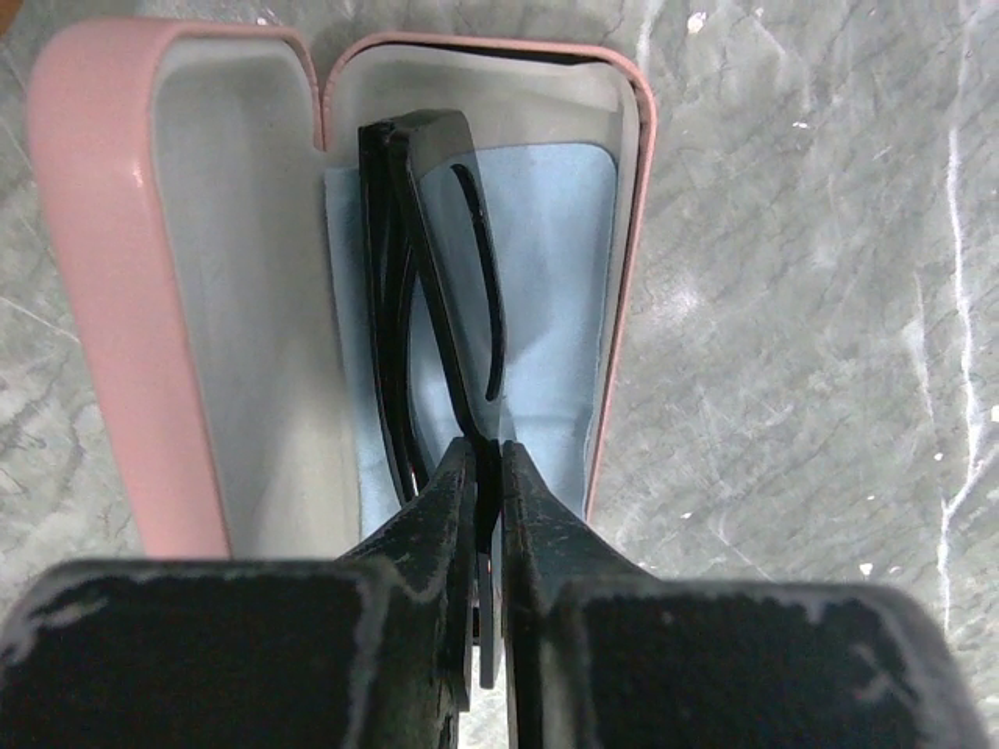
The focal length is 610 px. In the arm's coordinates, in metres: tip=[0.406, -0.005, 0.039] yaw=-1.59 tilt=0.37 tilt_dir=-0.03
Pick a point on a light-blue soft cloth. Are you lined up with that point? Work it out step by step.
Light-blue soft cloth: pixel (550, 194)
Going straight down, the gripper lands at: (503, 401)
Offset right in the picture ≈ 0.012 m
Offset up in the picture ≈ 0.056 m
Picture right, in the arm's axes = (cos(yaw), sin(yaw)) = (cos(-1.59), sin(-1.59)) = (-0.019, -1.000)
Picture up, in the arm's axes = (-sin(yaw), cos(yaw)) = (1.000, -0.019)
Move = offset right × picture right + offset up × picture up = 0.012 × (-0.019, -1.000) + 0.056 × (1.000, -0.019) = (0.056, -0.013) m
Target = tip + move = (0.406, -0.005) + (0.056, -0.013) = (0.462, -0.018) m
Length of the move = √(0.056² + (-0.013)²) = 0.057 m
Lined up (within 0.02 m)? 0.057 ≥ 0.02, so no
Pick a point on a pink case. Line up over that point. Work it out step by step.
Pink case: pixel (95, 74)
Going straight down, the gripper lands at: (503, 401)
Offset right in the picture ≈ -0.040 m
Offset up in the picture ≈ 0.085 m
Picture right, in the arm's axes = (cos(yaw), sin(yaw)) = (cos(-1.59), sin(-1.59)) = (-0.019, -1.000)
Picture up, in the arm's axes = (-sin(yaw), cos(yaw)) = (1.000, -0.019)
Move = offset right × picture right + offset up × picture up = -0.040 × (-0.019, -1.000) + 0.085 × (1.000, -0.019) = (0.086, 0.038) m
Target = tip + move = (0.406, -0.005) + (0.086, 0.038) = (0.492, 0.033) m
Length of the move = √(0.086² + 0.038²) = 0.094 m
Lined up already (within 0.02 m)? 0.094 ≥ 0.02, so no
